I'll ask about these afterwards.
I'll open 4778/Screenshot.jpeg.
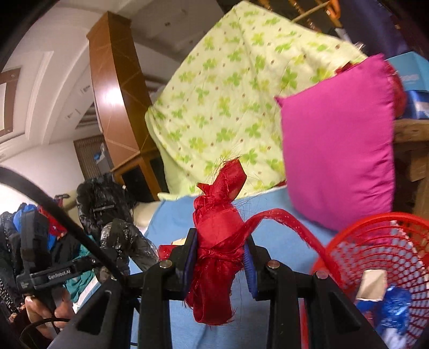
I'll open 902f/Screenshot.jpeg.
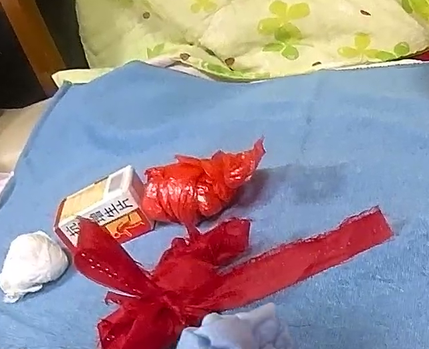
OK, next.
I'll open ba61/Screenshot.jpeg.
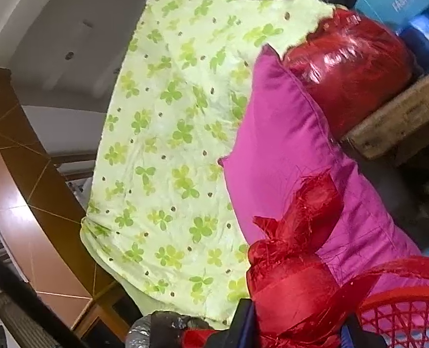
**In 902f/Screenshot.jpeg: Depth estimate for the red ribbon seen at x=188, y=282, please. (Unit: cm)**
Approximately 24 cm

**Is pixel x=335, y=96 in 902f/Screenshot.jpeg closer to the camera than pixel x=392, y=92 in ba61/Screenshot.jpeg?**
No

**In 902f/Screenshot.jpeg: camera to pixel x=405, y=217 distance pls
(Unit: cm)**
Approximately 26 cm

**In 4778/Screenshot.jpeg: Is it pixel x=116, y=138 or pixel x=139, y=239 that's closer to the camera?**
Pixel x=139, y=239

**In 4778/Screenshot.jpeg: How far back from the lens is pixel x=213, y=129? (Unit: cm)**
Approximately 105 cm

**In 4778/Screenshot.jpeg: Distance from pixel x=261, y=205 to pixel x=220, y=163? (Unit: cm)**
Approximately 47 cm

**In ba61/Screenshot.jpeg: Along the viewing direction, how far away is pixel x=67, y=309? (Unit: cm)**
Approximately 129 cm

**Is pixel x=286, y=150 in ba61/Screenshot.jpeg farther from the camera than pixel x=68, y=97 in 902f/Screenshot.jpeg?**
No

